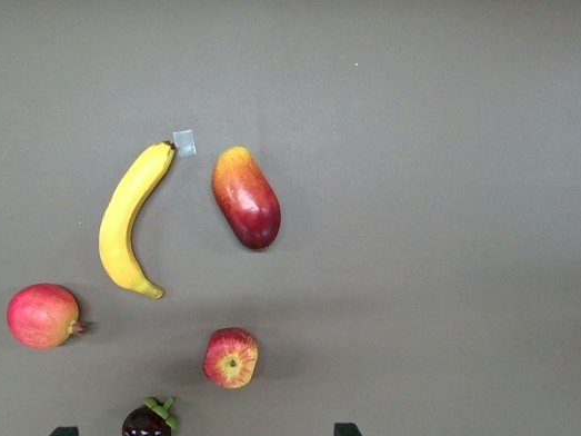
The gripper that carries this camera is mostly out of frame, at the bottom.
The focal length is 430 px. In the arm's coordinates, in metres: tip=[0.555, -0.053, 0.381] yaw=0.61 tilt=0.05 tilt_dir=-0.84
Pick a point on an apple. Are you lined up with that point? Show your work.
Apple: pixel (231, 350)
Where the gripper would land: (227, 277)
Error right in the picture ≈ 0.005 m
Error up in the picture ≈ -0.075 m
Picture right, in the arm's axes = (cos(yaw), sin(yaw)) = (cos(0.61), sin(0.61)) = (0.820, 0.573)
Picture up, in the arm's axes = (-sin(yaw), cos(yaw)) = (-0.573, 0.820)
Move = error right × picture right + error up × picture up = 0.005 × (0.820, 0.573) + (-0.075) × (-0.573, 0.820) = (0.047, -0.059) m
Goal = tip + move = (0.555, -0.053) + (0.047, -0.059) = (0.602, -0.112) m
Length of the move = √(0.047² + (-0.059)²) = 0.075 m
Lined up (within 0.02 m)? 0.075 ≥ 0.02, so no
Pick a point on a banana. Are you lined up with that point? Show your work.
Banana: pixel (150, 166)
Where the gripper would land: (227, 277)
Error right in the picture ≈ -0.086 m
Error up in the picture ≈ 0.137 m
Picture right, in the arm's axes = (cos(yaw), sin(yaw)) = (cos(0.61), sin(0.61)) = (0.820, 0.573)
Picture up, in the arm's axes = (-sin(yaw), cos(yaw)) = (-0.573, 0.820)
Move = error right × picture right + error up × picture up = -0.086 × (0.820, 0.573) + 0.137 × (-0.573, 0.820) = (-0.149, 0.063) m
Goal = tip + move = (0.555, -0.053) + (-0.149, 0.063) = (0.406, 0.010) m
Length of the move = √((-0.149)² + 0.063²) = 0.162 m
Lined up (within 0.02 m)? 0.162 ≥ 0.02, so no
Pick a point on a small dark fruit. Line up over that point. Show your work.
Small dark fruit: pixel (148, 427)
Where the gripper would land: (227, 277)
Error right in the picture ≈ -0.098 m
Error up in the picture ≈ -0.174 m
Picture right, in the arm's axes = (cos(yaw), sin(yaw)) = (cos(0.61), sin(0.61)) = (0.820, 0.573)
Picture up, in the arm's axes = (-sin(yaw), cos(yaw)) = (-0.573, 0.820)
Move = error right × picture right + error up × picture up = -0.098 × (0.820, 0.573) + (-0.174) × (-0.573, 0.820) = (0.019, -0.199) m
Goal = tip + move = (0.555, -0.053) + (0.019, -0.199) = (0.574, -0.252) m
Length of the move = √(0.019² + (-0.199)²) = 0.200 m
Lined up before moving (within 0.02 m)? 0.200 ≥ 0.02, so no
